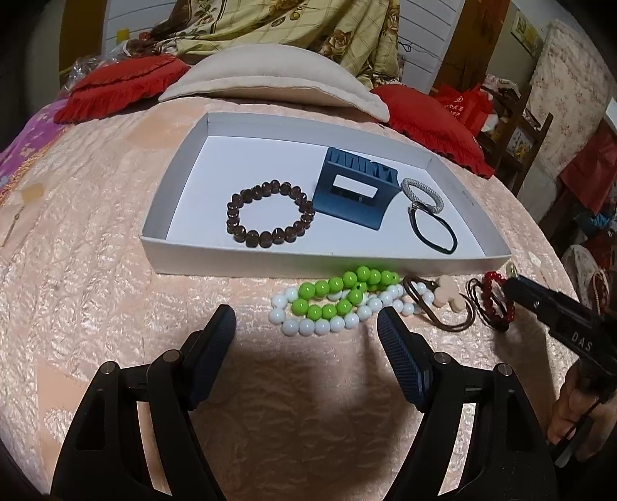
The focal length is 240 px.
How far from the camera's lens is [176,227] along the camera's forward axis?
15.5 cm

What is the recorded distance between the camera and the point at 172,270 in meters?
0.129

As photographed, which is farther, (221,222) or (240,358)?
(221,222)

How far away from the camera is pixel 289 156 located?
0.819ft

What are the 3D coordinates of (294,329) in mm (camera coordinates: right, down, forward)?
(-6, 43, 128)

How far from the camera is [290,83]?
1.096 ft

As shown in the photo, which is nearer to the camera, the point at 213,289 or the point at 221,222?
the point at 213,289

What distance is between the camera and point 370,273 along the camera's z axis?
0.472 feet

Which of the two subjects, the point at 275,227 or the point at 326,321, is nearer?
the point at 326,321

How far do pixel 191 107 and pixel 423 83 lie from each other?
4.221ft

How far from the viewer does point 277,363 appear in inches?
4.53

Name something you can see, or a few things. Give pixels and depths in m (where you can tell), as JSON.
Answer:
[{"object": "white tray", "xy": [154, 247], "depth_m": 0.112}, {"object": "peach charm", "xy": [443, 295], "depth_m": 0.165}, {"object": "pink bedspread", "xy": [96, 308]}]

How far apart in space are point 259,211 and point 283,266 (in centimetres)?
6.4

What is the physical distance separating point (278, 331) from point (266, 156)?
188mm

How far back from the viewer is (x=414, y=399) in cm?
6.5

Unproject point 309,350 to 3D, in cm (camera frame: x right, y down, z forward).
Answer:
(0.2, 5.4, 12.4)

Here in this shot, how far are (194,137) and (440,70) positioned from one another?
1.420 m

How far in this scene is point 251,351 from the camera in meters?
0.116
